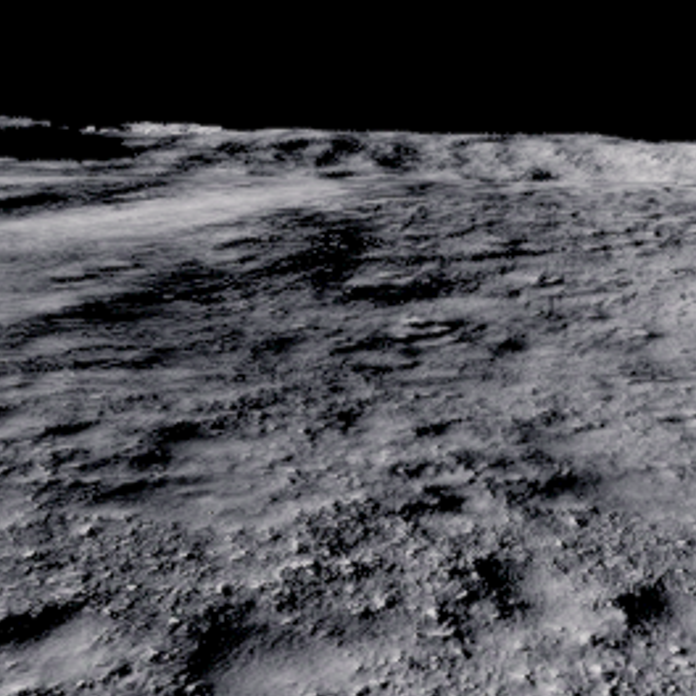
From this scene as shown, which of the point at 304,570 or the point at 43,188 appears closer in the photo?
the point at 304,570

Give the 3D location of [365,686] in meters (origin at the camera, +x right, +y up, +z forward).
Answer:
(0.07, -1.81, 5.16)

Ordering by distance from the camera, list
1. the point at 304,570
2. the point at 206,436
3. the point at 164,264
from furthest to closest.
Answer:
the point at 164,264, the point at 206,436, the point at 304,570

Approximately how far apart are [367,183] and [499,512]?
132 ft

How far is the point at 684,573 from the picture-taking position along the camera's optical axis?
23.2 feet

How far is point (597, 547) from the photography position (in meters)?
7.40

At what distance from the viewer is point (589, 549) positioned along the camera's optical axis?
7334 millimetres

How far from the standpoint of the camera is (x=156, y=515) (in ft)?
23.7

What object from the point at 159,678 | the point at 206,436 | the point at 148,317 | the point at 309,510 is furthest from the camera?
the point at 148,317

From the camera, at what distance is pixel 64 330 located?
14043 millimetres

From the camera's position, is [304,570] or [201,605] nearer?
[201,605]

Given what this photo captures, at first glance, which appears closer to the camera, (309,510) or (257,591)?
(257,591)

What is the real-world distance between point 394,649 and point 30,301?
499 inches

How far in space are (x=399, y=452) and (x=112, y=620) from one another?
4486mm

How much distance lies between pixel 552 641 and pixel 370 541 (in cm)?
172

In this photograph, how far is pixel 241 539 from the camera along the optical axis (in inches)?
273

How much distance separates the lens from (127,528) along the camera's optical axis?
272 inches

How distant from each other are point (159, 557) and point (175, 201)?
33.0 meters

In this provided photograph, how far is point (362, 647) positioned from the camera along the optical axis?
556 cm

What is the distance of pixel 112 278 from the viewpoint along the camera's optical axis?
1895cm

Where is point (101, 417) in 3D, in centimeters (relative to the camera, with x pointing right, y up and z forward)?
(-282, -73, 977)

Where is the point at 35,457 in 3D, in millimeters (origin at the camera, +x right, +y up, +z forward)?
(-3012, -992, 8273)

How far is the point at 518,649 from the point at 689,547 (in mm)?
2594
